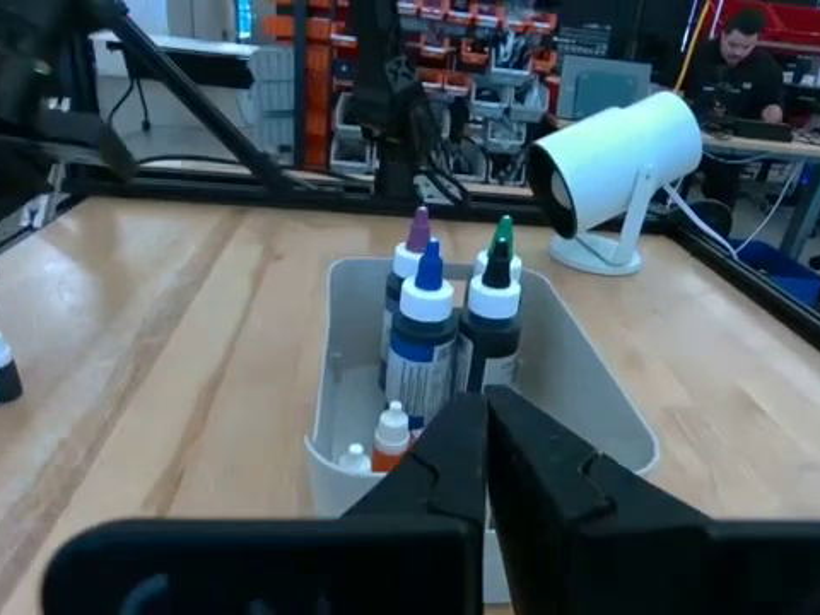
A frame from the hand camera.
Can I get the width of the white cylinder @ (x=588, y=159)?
8.6 centimetres
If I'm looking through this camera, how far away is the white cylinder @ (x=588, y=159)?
53.1 centimetres
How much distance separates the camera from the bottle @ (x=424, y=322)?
28.9 centimetres
